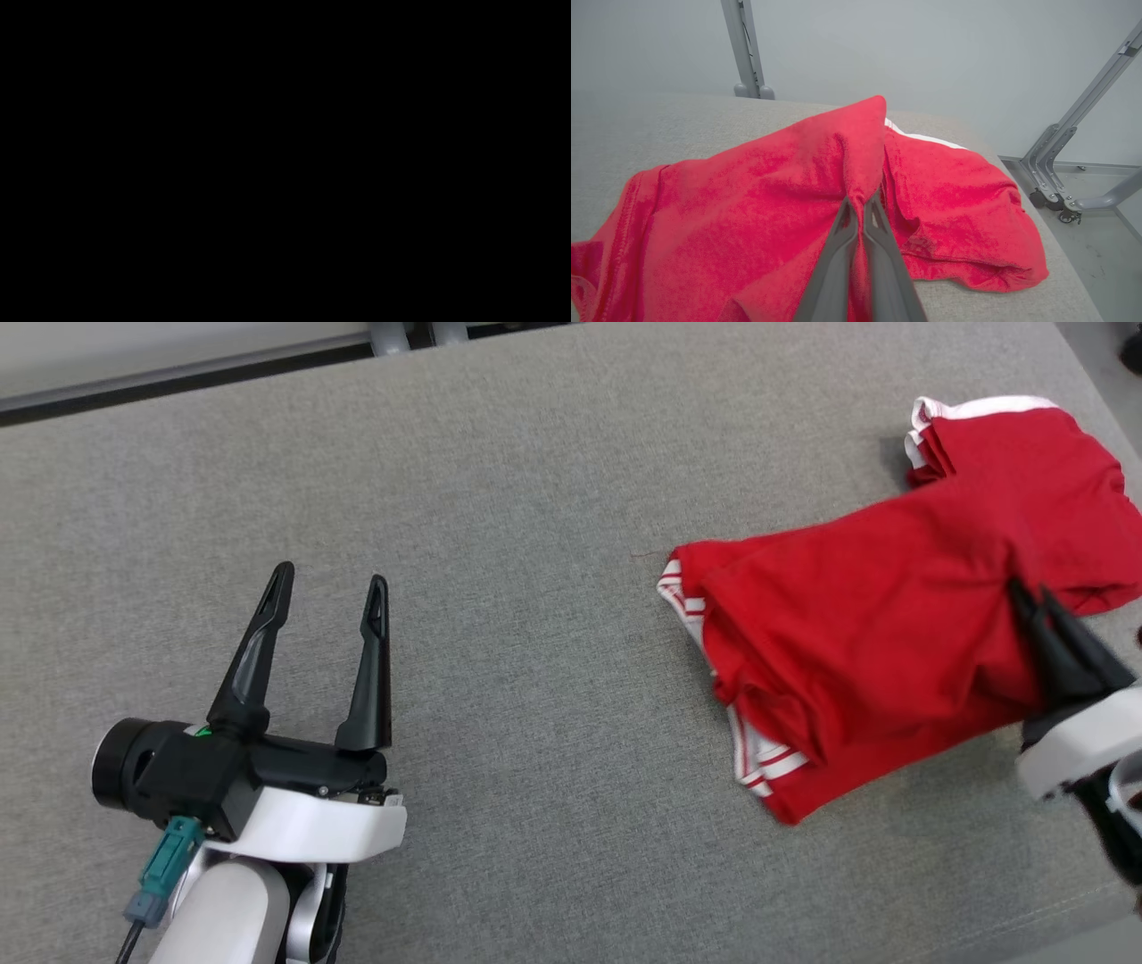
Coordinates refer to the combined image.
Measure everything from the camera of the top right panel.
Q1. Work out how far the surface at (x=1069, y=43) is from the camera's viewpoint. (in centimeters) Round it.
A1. About 56 cm.

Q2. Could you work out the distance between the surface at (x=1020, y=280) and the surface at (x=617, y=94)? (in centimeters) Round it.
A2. About 58 cm.

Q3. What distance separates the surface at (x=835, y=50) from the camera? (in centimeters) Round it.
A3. About 59 cm.

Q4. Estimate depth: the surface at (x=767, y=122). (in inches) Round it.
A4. About 12 in.

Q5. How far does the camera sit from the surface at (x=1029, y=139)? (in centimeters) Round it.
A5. About 79 cm.

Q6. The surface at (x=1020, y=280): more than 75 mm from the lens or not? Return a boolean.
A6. True

